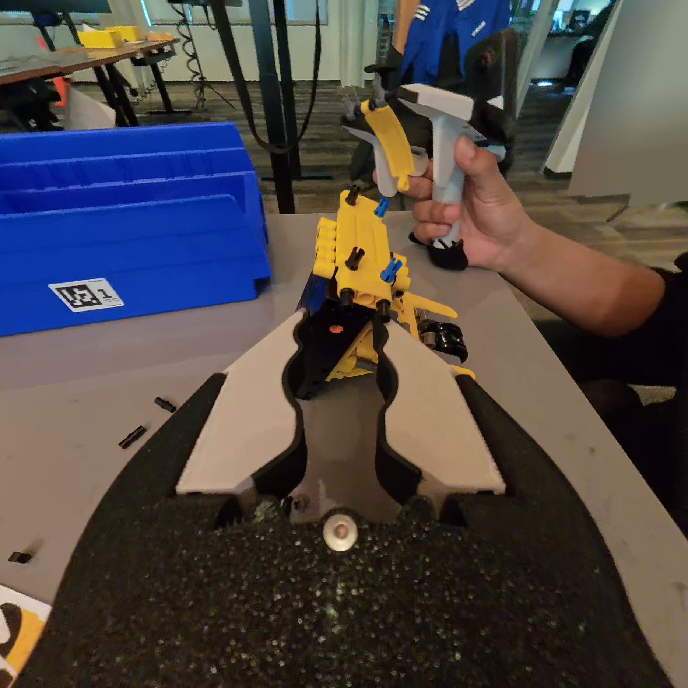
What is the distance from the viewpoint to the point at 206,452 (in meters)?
0.07

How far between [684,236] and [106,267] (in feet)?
9.34

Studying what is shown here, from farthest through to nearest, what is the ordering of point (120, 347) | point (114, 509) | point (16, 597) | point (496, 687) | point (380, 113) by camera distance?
point (120, 347) > point (380, 113) > point (16, 597) > point (114, 509) > point (496, 687)

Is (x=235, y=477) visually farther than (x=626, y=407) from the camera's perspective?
No

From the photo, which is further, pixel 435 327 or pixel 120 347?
pixel 120 347

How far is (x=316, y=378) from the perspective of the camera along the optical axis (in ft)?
0.57

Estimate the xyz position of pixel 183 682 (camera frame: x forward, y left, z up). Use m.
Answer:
(0.037, 0.020, -0.043)

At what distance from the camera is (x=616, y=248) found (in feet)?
5.71

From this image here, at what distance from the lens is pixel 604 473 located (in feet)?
0.59

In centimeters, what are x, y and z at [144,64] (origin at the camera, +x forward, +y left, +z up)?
(306.3, 207.7, 289.0)

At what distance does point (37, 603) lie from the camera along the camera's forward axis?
139mm

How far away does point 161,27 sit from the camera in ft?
15.67

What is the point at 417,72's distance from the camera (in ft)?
5.85

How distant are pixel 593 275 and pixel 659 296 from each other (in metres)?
0.07

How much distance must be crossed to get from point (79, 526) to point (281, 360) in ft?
0.55

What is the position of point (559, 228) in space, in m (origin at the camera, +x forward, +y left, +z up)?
(1.885, -1.357, 0.721)

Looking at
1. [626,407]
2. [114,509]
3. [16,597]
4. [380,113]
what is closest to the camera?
[114,509]

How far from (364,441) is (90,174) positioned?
422 mm

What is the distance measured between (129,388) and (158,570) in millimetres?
217

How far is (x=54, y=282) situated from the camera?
0.740ft

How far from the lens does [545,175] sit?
8.206 ft

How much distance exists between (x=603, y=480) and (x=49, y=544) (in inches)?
12.28

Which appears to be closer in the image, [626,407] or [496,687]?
[496,687]
